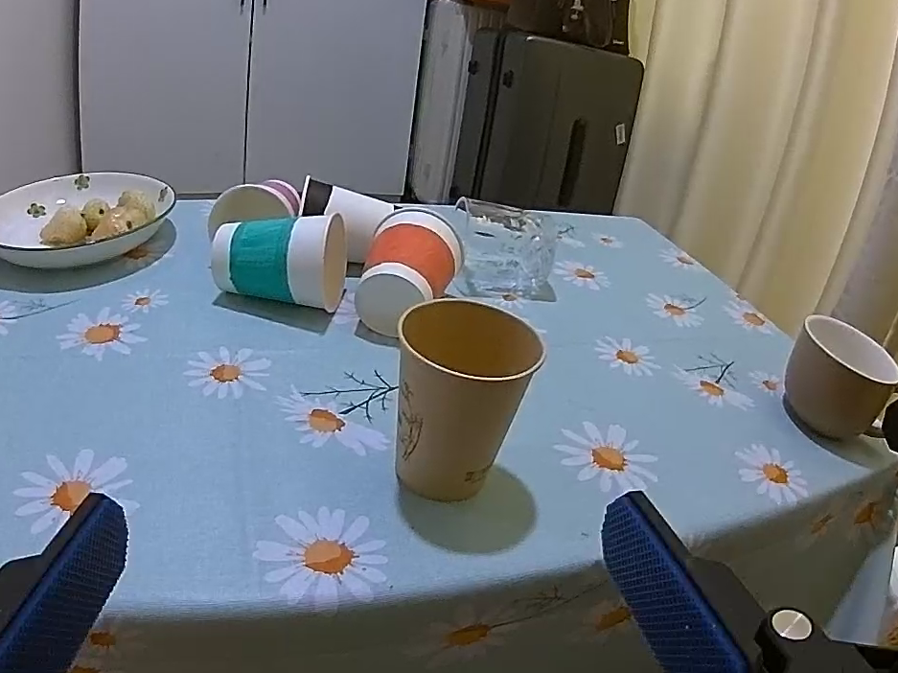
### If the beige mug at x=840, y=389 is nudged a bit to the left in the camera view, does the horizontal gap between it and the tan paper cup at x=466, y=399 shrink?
yes

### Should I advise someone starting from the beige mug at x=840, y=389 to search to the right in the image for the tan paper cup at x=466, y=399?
no

